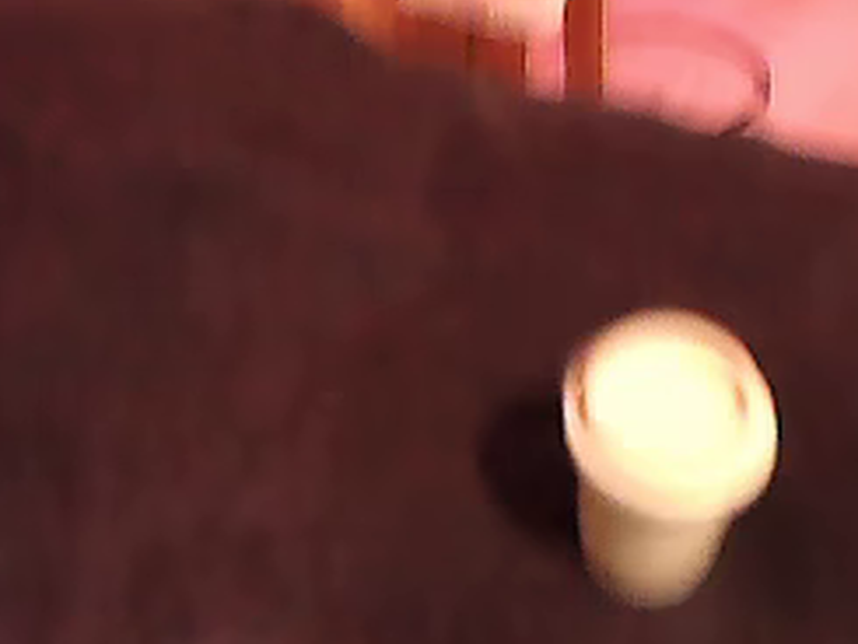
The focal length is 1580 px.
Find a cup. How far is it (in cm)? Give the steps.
Pixel: (663, 397)
Edges: (578, 470), (775, 441)
Apparent size = sqrt((775 - 578)^2 + (470 - 441)^2) = 199 px
Real size: about 3.3 cm
Distance from the camera = focal length * real size / apparent size = 1580 * 3.3 / 199 = 26.2 cm
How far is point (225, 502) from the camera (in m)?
0.289
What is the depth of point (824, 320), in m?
0.330
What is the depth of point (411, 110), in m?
0.364
